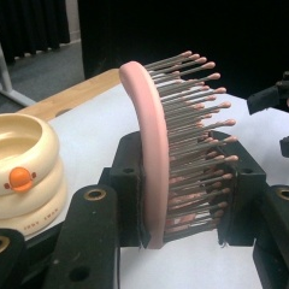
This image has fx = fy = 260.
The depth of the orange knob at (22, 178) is 0.23 m.
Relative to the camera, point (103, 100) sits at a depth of 0.52 m.
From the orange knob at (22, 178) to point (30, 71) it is 2.13 m.
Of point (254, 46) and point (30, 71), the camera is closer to point (254, 46).
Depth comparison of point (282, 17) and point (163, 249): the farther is point (282, 17).
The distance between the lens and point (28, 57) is 2.33 m.
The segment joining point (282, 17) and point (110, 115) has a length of 0.68 m.
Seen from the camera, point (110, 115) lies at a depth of 0.48 m.
